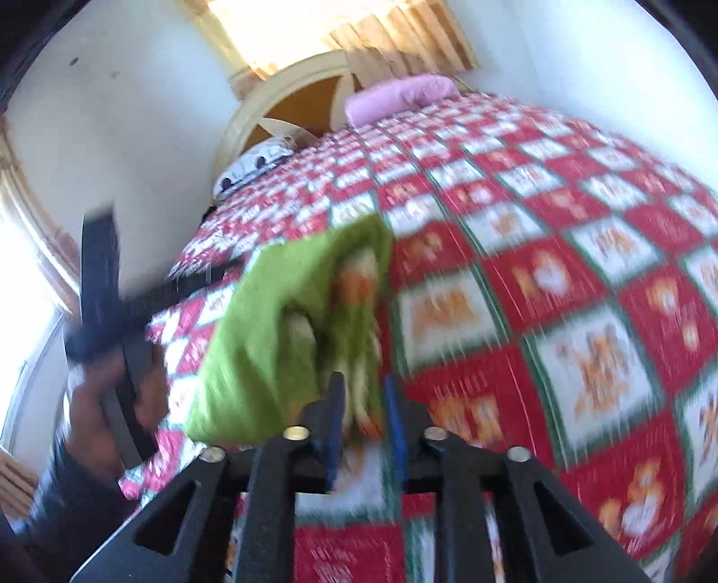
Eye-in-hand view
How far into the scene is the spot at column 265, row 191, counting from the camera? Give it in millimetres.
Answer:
That's 936 mm.
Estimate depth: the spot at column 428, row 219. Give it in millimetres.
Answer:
Around 330 mm.
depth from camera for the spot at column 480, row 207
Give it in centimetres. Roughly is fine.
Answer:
The depth is 31 cm.
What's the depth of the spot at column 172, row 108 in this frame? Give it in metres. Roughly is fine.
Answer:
It's 1.26 m away.
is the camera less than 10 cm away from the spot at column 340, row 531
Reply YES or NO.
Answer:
NO
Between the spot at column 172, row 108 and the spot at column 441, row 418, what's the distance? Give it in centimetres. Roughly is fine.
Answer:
Best guess: 239 cm.
